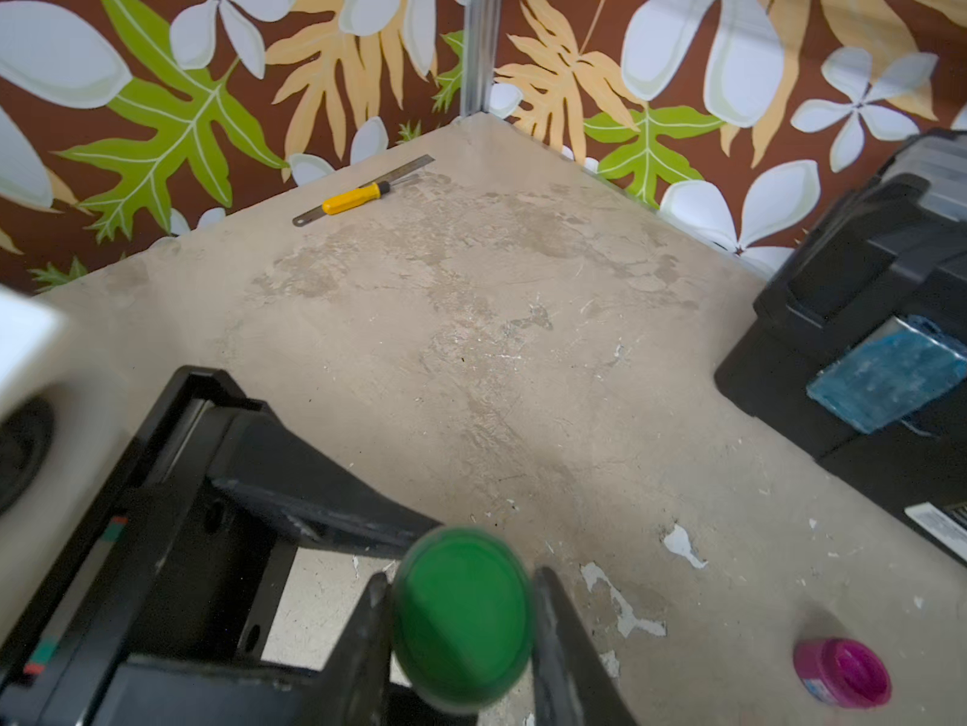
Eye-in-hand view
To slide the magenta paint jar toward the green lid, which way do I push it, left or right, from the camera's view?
Left.

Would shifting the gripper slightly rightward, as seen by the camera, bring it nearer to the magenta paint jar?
Yes.

